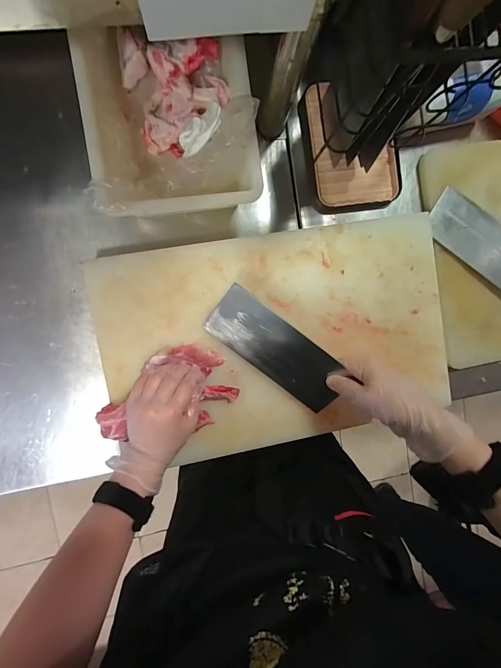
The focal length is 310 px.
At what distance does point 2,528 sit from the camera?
1.166 meters

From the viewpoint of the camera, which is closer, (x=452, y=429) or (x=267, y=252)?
(x=452, y=429)

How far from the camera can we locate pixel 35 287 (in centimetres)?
44.1

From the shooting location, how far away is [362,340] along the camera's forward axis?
1.499 ft

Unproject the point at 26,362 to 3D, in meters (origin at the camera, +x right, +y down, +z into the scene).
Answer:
(-0.323, 0.041, 0.449)

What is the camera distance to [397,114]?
13.94 inches

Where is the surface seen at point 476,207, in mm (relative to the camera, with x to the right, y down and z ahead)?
(353, -197, 485)

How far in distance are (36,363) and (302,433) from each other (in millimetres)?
398

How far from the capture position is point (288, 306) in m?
0.444

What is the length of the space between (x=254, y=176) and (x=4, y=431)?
1.620 feet

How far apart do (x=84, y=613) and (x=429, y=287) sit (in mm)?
558

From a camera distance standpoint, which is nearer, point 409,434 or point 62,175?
point 409,434

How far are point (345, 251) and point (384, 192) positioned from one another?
128 millimetres

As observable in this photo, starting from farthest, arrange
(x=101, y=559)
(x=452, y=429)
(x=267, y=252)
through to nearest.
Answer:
(x=267, y=252), (x=452, y=429), (x=101, y=559)

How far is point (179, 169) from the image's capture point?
0.400 meters

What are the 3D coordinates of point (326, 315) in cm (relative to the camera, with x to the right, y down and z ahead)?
(11.0, -2.6, 45.1)

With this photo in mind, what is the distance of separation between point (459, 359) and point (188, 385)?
0.437 m

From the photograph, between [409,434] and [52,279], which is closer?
[409,434]

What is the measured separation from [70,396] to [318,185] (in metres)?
0.483

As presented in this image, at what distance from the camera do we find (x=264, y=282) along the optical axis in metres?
0.436

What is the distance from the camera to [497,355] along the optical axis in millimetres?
526

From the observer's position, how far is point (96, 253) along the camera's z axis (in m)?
0.443

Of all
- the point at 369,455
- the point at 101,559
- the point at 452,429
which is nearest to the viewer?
the point at 101,559
